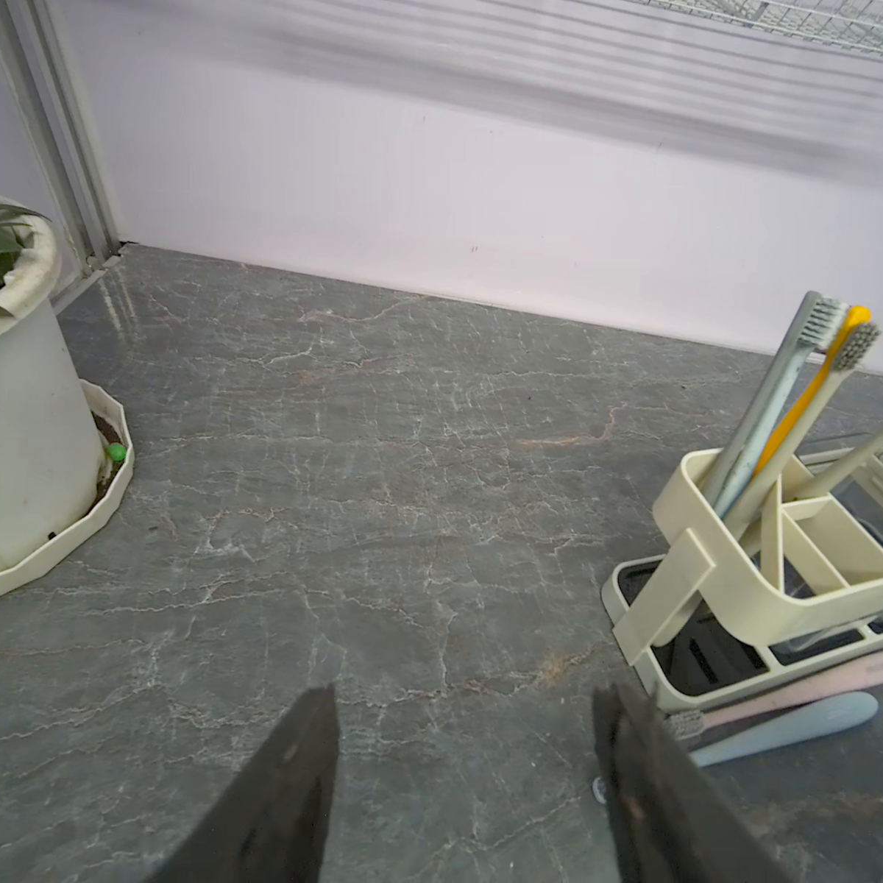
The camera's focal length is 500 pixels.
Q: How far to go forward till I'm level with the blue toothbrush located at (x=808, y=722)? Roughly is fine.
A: Approximately 11 cm
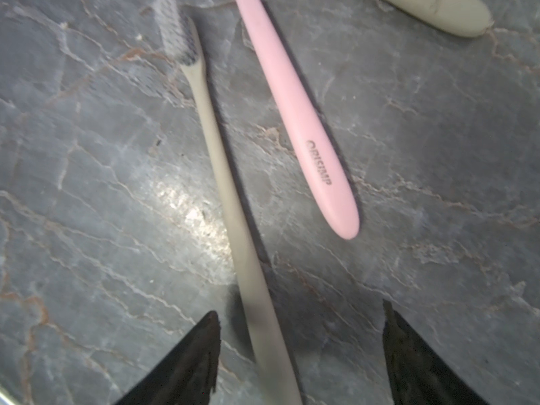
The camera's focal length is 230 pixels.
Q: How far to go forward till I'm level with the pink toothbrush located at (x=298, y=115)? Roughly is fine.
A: Approximately 3 cm
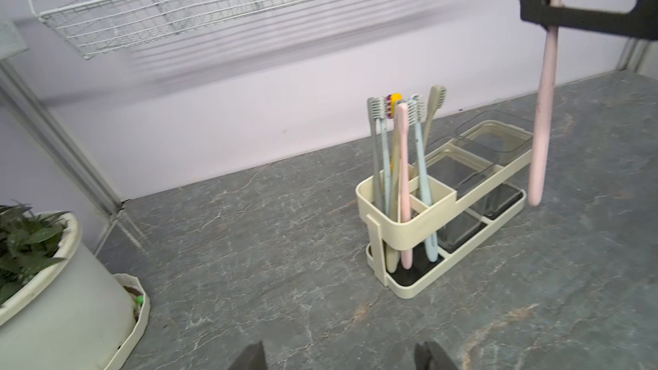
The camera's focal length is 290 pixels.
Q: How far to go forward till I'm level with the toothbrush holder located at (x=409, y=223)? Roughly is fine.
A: Approximately 17 cm
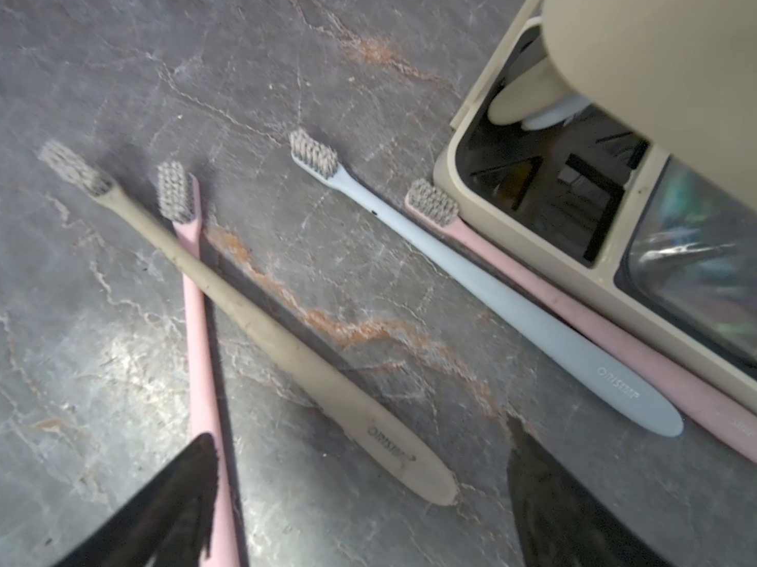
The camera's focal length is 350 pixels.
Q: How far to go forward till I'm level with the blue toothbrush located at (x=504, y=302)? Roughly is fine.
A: Approximately 5 cm
